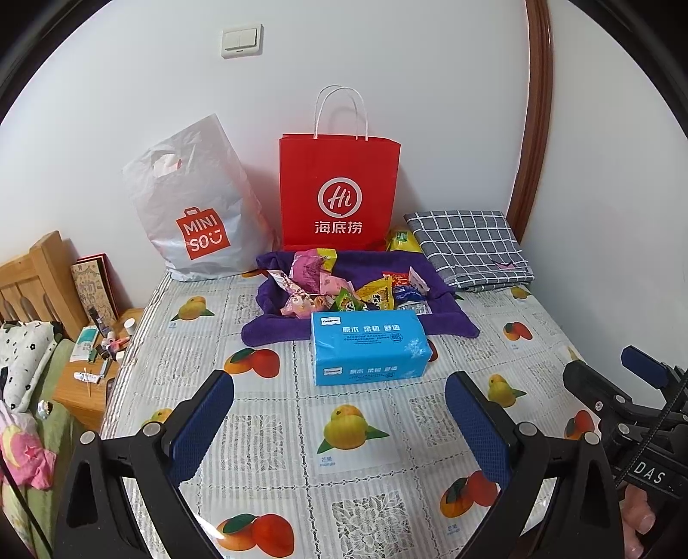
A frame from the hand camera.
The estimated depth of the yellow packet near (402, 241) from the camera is 0.587 m.
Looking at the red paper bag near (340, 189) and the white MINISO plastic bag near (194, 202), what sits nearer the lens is the white MINISO plastic bag.
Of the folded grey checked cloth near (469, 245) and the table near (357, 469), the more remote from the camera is the folded grey checked cloth.
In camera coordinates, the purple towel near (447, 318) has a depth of 0.416 m.
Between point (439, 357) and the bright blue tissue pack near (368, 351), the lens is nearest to the bright blue tissue pack near (368, 351).
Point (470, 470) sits 0.245 m from the camera.
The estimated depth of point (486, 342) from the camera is 0.420 m.
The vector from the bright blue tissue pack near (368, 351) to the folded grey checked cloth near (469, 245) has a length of 0.451 m.
